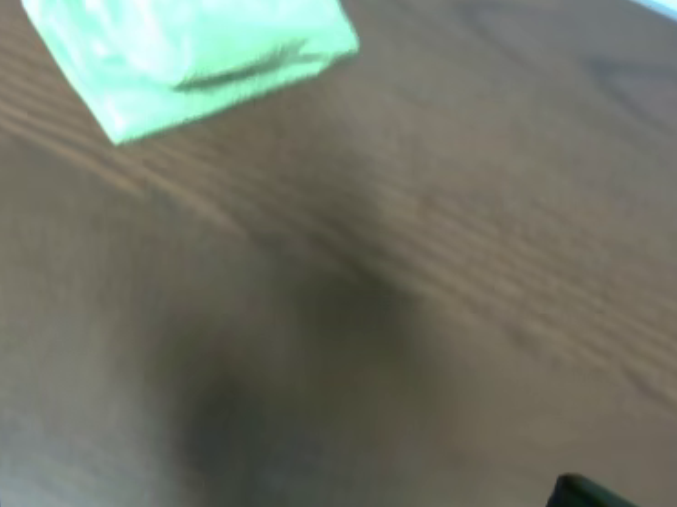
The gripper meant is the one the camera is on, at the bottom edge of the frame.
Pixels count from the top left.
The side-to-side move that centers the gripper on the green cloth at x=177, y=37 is 46 millimeters to the left.
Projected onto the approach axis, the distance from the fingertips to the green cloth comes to 270 millimeters.
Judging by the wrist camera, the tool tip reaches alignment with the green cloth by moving up.
